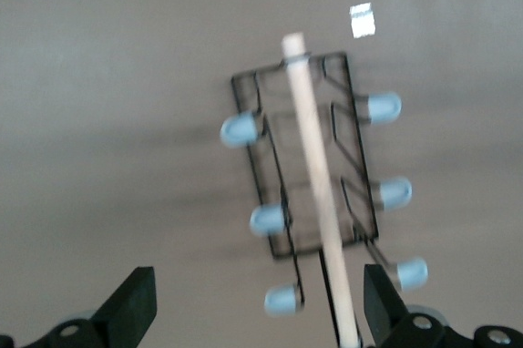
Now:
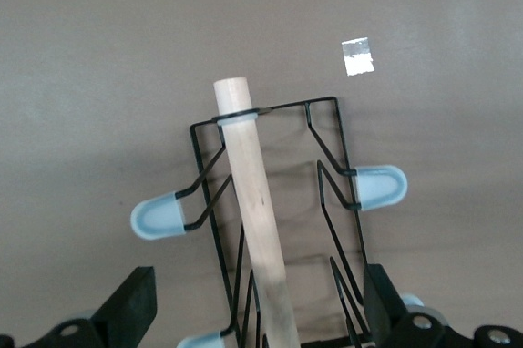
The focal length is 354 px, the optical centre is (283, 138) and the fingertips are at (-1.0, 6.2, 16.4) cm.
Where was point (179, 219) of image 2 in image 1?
[252, 131]
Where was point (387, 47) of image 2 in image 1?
[385, 13]
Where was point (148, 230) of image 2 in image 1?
[232, 137]
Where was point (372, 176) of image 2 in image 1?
[380, 100]
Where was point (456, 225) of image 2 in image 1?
[438, 152]
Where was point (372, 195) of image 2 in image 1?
[378, 112]
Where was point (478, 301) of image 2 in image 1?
[453, 211]
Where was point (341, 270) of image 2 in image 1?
[354, 183]
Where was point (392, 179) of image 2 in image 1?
[392, 101]
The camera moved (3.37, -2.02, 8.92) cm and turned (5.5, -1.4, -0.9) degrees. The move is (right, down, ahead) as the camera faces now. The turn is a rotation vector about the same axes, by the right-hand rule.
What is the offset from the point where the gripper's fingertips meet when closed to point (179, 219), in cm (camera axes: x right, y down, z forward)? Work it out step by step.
Match in image 1: (252, 131)
Lens distortion: small
Corrected for the turn = (252, 131) rotated by (-5.5, 1.4, 0.9) degrees = (260, 165)
Parallax in x = 260 − 179 = 81 px
Pixels from centre = 260 − 283 = -23 px
Depth = (focal length × move right − pixels from centre × move ahead) ÷ parallax = (354 × 3.37 − (-23) × 8.92) ÷ 81 = (1192.98 − (-205.16)) ÷ 81 = 1398.14 ÷ 81 = 17.3 cm
Right of the camera = (x − centre x) × depth ÷ focal length = (179 − 283) × 17.3 ÷ 354 = -5.1 cm
Down from the camera = (y − centre y) × depth ÷ focal length = (219 − 138) × 17.3 ÷ 354 = 4.0 cm
From the fingertips = (right, down, depth) − fingertips = (-5.1, 4.0, 17.3) − (-1.0, 6.2, 16.4) = (-4.1, -2.2, 0.9) cm
If I closed now, would that point be between the fingertips? no
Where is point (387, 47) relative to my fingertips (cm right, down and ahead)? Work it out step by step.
Match in image 1: (385, 13)
Lens distortion: small
Corrected for the turn = (385, 13) rotated by (-5.5, 1.4, 0.9) degrees = (393, 51)
Parallax in x = 393 − 387 = 6 px, too small to triangulate
Depth ≈ 30.7 cm
Right of the camera = (x − centre x) × depth ÷ focal length = (387 − 283) × 30.7 ÷ 354 = 9.0 cm
Down from the camera = (y − centre y) × depth ÷ focal length = (47 − 138) × 30.7 ÷ 354 = -7.9 cm
From the fingertips = (right, down, depth) − fingertips = (9.0, -7.9, 30.7) − (-1.0, 6.2, 16.4) = (10.0, -14.1, 14.3) cm
If I closed now, would that point be between the fingertips? no
